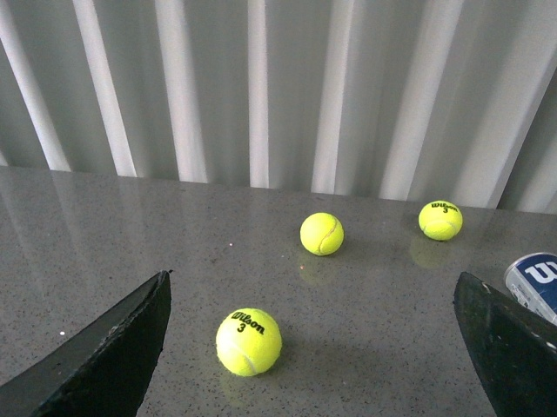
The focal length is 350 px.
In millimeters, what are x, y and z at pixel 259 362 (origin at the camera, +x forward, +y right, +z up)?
(340, -18, -146)

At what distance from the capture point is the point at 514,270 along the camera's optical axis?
0.371m

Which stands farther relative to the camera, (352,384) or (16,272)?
(16,272)

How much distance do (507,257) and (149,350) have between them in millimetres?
634

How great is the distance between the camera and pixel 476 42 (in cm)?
56.5

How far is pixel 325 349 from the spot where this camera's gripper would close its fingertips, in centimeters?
32.9

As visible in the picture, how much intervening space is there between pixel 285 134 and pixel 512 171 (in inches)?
17.82

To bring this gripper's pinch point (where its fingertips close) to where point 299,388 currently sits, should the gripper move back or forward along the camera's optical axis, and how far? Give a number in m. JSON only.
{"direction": "forward", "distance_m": 0.254}

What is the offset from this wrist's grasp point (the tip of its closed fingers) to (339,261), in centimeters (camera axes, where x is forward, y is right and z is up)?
(43.8, 8.7, -5.2)

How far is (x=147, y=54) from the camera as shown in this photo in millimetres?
644

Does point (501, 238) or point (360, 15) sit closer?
point (360, 15)

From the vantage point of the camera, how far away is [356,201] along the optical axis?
713 mm

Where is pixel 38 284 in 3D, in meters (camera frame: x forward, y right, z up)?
(0.469, -0.326, -0.097)

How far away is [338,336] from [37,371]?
39.0 centimetres

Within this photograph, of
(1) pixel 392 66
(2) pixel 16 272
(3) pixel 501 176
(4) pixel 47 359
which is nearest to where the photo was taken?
(4) pixel 47 359

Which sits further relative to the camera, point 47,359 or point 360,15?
point 360,15

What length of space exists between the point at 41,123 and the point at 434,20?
0.781 metres

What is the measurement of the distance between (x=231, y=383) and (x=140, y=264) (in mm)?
243

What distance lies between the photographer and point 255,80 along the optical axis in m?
0.625

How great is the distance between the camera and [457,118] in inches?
25.09

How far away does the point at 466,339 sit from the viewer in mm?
94

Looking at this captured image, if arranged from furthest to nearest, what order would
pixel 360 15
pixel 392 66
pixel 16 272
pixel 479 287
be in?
pixel 392 66, pixel 360 15, pixel 16 272, pixel 479 287

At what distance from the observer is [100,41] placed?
0.606 metres

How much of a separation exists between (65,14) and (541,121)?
2.857ft

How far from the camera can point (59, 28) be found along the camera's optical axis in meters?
0.632

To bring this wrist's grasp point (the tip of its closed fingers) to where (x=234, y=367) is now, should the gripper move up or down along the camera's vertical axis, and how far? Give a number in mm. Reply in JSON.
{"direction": "down", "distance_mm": 132}

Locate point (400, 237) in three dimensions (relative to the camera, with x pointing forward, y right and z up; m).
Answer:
(0.607, 0.214, -0.042)
